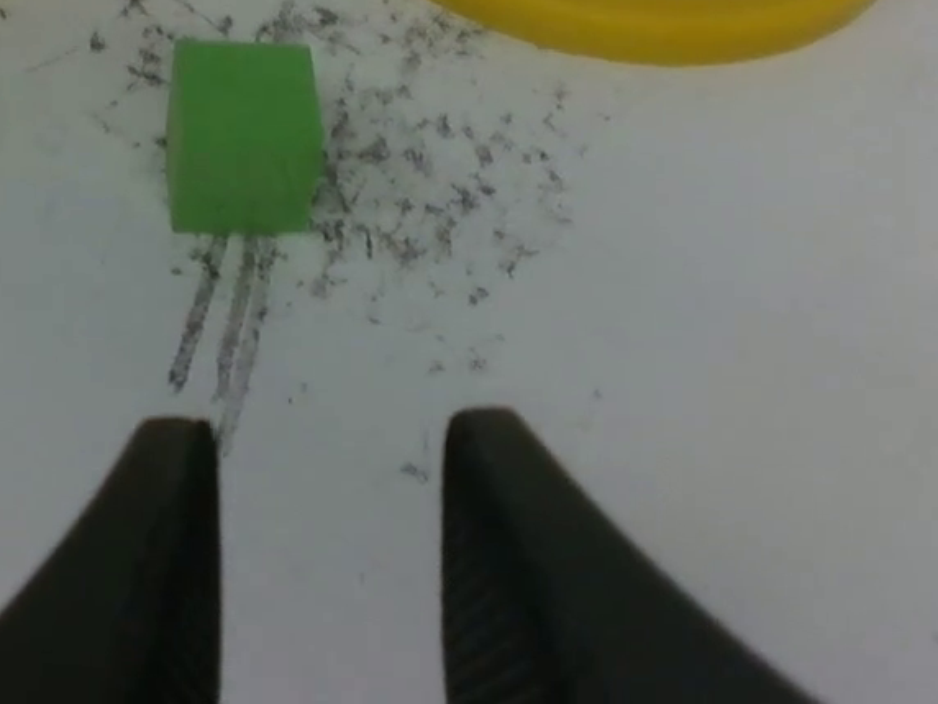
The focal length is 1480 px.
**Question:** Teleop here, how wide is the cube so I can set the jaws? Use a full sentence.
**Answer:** The cube is approximately 38mm in width.

